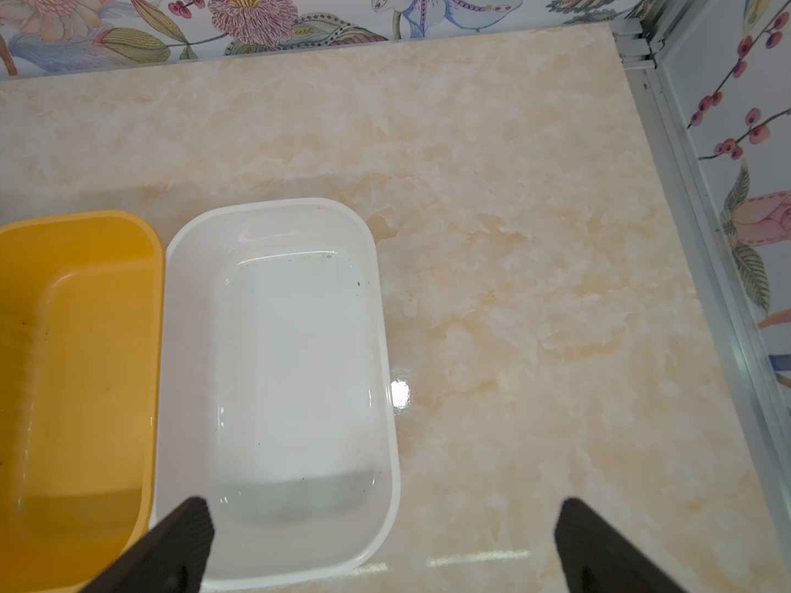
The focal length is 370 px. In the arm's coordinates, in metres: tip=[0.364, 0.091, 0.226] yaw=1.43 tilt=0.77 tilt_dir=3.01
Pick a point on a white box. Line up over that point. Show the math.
White box: pixel (377, 342)
Where the gripper would land: (388, 473)
Offset right in the image ≈ -0.008 m
Offset up in the image ≈ 0.082 m
Image right, in the arm's axes = (cos(yaw), sin(yaw)) = (cos(1.43), sin(1.43)) = (0.140, 0.990)
Image up, in the arm's axes = (-sin(yaw), cos(yaw)) = (-0.990, 0.140)
Move = offset right · image right + offset up · image up = -0.008 · (0.140, 0.990) + 0.082 · (-0.990, 0.140) = (-0.082, 0.004) m
Target = tip + move = (0.364, 0.091) + (-0.082, 0.004) = (0.282, 0.095) m
Length of the move = √((-0.082)² + 0.004²) = 0.082 m
Lined up already (within 0.02 m)? 0.082 ≥ 0.02, so no
